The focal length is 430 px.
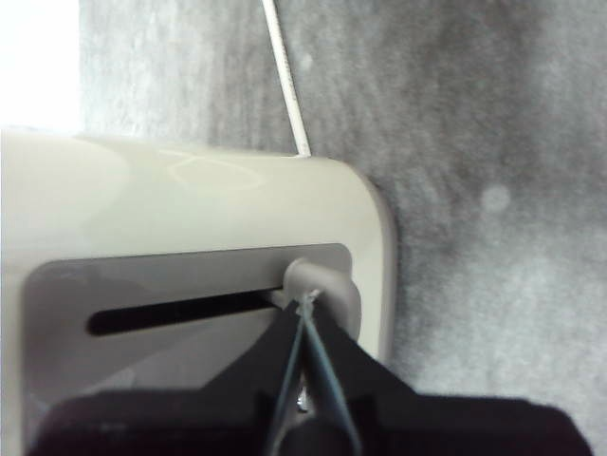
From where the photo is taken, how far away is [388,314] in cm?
19.6

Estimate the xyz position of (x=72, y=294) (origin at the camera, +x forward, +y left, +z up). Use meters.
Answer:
(0.108, 0.060, -0.017)

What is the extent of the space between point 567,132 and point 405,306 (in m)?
0.099

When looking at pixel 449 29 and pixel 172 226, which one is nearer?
pixel 172 226

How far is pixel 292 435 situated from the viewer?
8.6 cm

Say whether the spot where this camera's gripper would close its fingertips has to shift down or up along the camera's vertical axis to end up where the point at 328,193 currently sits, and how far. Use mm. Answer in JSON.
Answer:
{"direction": "up", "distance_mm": 39}

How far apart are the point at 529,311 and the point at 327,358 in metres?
0.101

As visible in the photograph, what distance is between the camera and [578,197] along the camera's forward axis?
0.144 metres

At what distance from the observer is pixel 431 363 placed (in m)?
0.192

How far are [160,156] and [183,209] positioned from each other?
0.85 inches

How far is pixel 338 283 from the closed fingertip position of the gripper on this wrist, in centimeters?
1.3

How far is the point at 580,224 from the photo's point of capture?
14.4 cm

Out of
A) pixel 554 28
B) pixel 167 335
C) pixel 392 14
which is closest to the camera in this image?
pixel 167 335

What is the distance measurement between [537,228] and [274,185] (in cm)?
9.6

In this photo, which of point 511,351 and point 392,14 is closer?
point 511,351

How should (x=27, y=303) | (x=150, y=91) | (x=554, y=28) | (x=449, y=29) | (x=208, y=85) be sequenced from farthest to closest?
(x=150, y=91), (x=208, y=85), (x=449, y=29), (x=554, y=28), (x=27, y=303)

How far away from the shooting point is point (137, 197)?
0.124m

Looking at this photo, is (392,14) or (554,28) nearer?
(554,28)

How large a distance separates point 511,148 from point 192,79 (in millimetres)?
287

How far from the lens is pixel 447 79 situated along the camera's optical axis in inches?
7.08

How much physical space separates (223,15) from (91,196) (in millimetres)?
251

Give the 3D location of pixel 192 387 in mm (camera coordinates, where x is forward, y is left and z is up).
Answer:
(131, 36, -49)

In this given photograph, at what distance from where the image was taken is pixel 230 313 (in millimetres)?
139

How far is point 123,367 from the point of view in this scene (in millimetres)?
118

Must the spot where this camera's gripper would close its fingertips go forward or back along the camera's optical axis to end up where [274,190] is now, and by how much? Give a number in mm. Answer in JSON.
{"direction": "forward", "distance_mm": 21}

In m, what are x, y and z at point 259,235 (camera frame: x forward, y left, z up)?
(0.144, 0.017, -0.003)

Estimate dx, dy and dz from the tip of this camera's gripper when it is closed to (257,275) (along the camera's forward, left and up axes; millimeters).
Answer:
(10, 18, 9)
